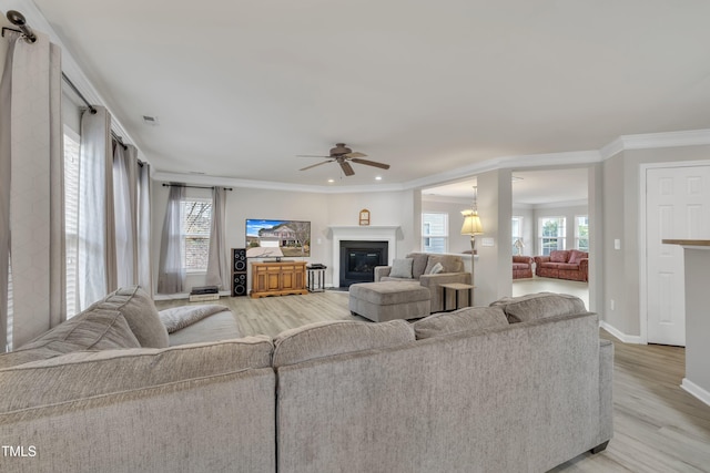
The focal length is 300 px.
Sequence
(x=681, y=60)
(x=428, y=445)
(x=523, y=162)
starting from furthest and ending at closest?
(x=523, y=162), (x=681, y=60), (x=428, y=445)

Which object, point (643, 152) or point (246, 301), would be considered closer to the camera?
point (643, 152)

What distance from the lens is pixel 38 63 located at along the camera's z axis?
1487 millimetres

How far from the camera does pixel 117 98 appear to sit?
8.66ft

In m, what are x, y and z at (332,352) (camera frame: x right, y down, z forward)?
(-0.08, 0.43, 1.12)

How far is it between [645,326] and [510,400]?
11.2ft

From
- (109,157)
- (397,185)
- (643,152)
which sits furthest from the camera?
(397,185)

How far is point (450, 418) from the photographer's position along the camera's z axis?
125cm

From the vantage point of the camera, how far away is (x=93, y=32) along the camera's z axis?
1805 mm

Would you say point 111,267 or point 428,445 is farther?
point 111,267

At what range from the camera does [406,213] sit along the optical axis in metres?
6.69

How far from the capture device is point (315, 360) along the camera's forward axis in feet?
3.53

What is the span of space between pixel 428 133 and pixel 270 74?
6.37ft

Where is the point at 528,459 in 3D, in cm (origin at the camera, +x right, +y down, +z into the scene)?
(83, 106, 143)

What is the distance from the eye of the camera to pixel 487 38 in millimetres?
1814

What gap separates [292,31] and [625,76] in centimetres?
243

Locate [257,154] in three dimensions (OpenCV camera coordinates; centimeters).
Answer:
(-143, -121, 442)

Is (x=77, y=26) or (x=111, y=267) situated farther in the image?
(x=111, y=267)

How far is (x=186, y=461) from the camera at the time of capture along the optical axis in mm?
876

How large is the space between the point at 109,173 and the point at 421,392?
2857 mm

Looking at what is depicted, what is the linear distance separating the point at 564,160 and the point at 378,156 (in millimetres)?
2629

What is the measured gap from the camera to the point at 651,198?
3.50m

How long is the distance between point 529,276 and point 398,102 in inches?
337
